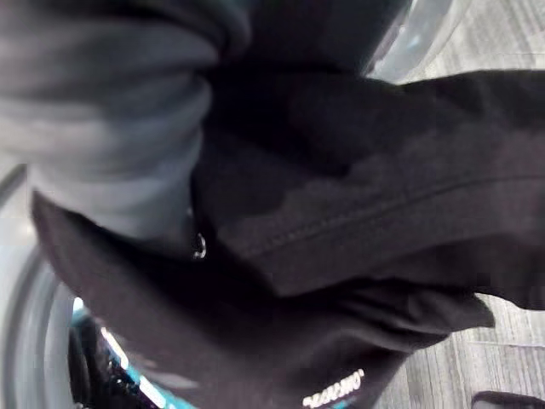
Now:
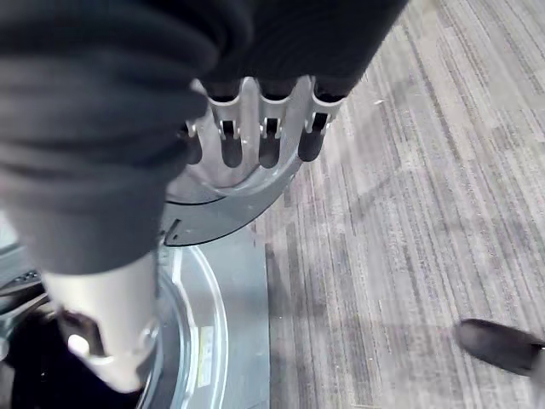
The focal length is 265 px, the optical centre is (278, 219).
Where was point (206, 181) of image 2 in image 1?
hidden
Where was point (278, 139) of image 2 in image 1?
moved
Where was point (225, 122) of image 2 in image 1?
moved
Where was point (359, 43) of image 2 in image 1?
on the gripper
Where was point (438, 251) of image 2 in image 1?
moved
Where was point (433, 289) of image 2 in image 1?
moved
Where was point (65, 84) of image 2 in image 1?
out of view
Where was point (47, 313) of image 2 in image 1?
out of view
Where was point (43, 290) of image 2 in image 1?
out of view
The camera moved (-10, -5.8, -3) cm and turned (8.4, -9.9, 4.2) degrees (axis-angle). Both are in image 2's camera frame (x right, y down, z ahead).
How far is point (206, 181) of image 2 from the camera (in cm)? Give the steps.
Same point in image 1: hidden, so can't triangulate
Depth ≈ 64.1 cm
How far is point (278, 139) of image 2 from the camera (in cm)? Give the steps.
Same point in image 1: it moved, so can't triangulate
Depth ≈ 16.6 cm
